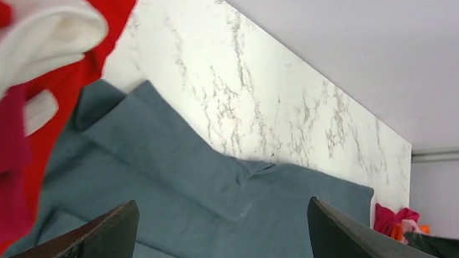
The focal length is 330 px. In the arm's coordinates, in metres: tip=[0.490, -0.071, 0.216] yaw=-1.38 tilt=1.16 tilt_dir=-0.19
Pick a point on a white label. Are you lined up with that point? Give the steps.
White label: at (41, 107)
Spot straight below the gripper: (81, 210)
Offset right in the image ≈ -0.058 m
Offset up in the image ≈ 0.059 m
Image right, in the arm's axes = (cos(yaw), sin(yaw)) = (cos(-1.38), sin(-1.38)) = (0.190, -0.982)
Image up, in the arm's axes = (-sin(yaw), cos(yaw)) = (0.982, 0.190)
Move = offset right · image right + offset up · image up = -0.058 · (0.190, -0.982) + 0.059 · (0.982, 0.190) = (0.047, 0.068) m
Target = tip + move = (0.490, -0.071) + (0.047, 0.068) = (0.537, -0.003) m
Distance to move = √(0.047² + 0.068²) = 0.083 m
Lined up (within 0.02 m)? 0.083 ≥ 0.02, so no
